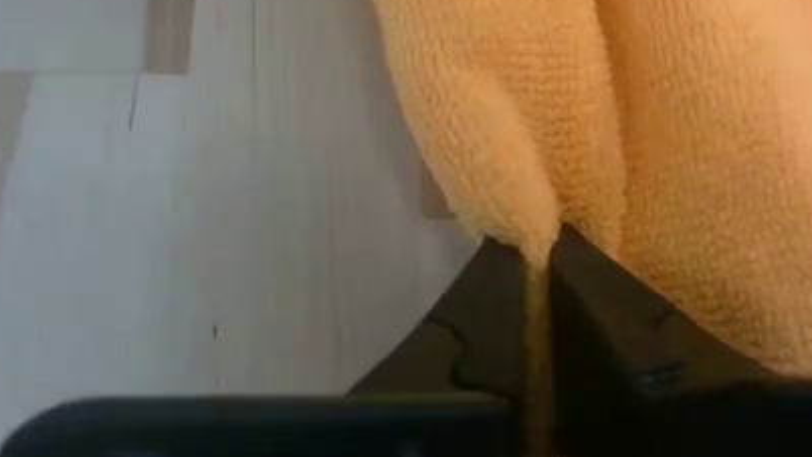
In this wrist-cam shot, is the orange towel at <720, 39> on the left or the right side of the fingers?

Right.

